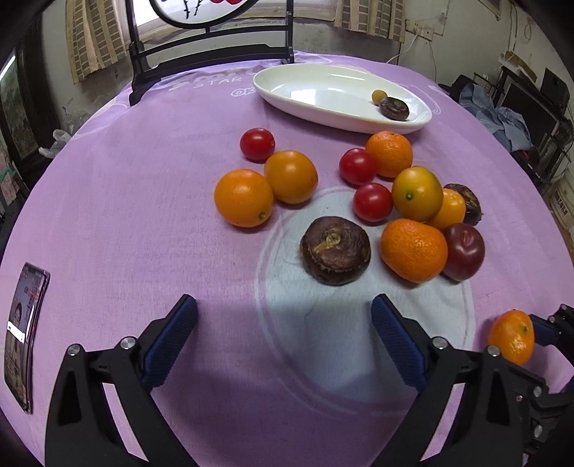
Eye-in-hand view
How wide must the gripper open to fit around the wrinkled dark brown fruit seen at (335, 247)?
Close to 4.0cm.
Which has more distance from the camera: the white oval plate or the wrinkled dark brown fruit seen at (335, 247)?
The white oval plate, it's more distant.
